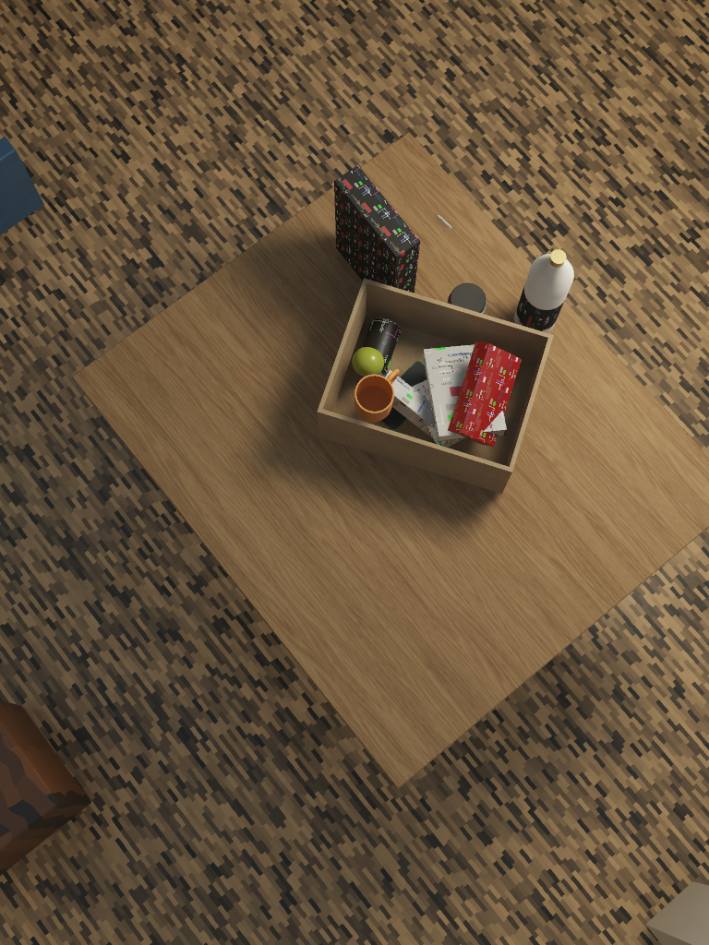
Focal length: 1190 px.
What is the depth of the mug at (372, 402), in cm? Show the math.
True span: about 9.3 cm
Edge pixels: (368, 421), (378, 375)
Apparent span = sqrt((378 - 368)^2 + (421 - 375)^2) = 47 px
Distance from the camera = focal length * true span / apparent span = 1190 * 9.3 / 47 = 235.5 cm
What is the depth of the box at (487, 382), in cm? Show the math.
True span: about 19.2 cm
Edge pixels: (470, 439), (499, 348)
Apparent span = sqrt((499 - 470)^2 + (439 - 348)^2) = 96 px
Distance from the camera = focal length * true span / apparent span = 1190 * 19.2 / 96 = 238.0 cm
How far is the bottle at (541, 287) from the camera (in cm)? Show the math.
True span: about 8.6 cm
Edge pixels: (525, 282), (566, 296)
Apparent span = sqrt((566 - 525)^2 + (296 - 282)^2) = 43 px
Distance from the camera = focal length * true span / apparent span = 1190 * 8.6 / 43 = 238.0 cm
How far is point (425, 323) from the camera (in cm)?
251.9
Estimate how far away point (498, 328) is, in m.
2.420
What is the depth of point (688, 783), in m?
3.118
